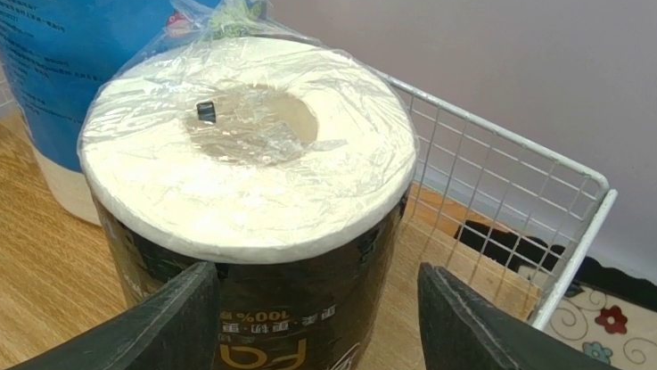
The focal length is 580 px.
Gripper aimed at the blue roll at (72, 24), within 4.6cm?
A) No B) Yes
A) No

From where this photo was taken, how far away is the blue roll at (72, 24)?
A) 9cm B) 19cm
B) 19cm

